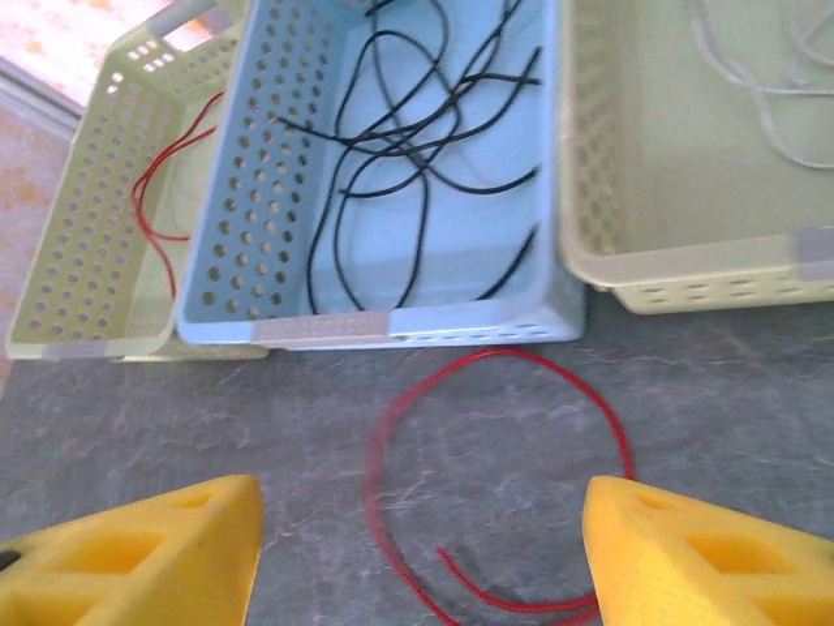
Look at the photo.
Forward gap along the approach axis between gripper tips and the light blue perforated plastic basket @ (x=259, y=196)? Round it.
0.26 m
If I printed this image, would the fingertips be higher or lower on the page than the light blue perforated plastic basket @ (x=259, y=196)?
lower
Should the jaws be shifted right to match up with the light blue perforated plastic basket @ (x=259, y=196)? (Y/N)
N
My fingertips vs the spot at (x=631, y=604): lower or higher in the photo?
higher
